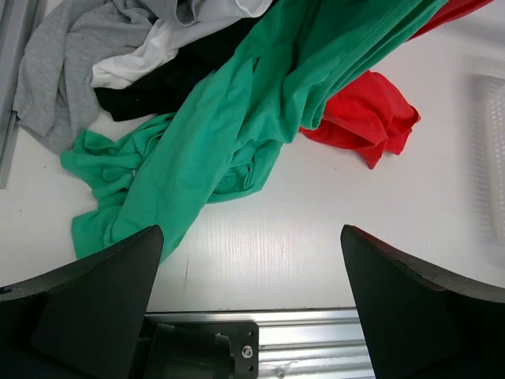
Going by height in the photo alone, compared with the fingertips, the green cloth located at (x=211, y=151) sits higher.
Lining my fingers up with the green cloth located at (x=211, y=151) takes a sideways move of 5 cm left.
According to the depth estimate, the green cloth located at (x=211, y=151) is 36 cm from the camera.
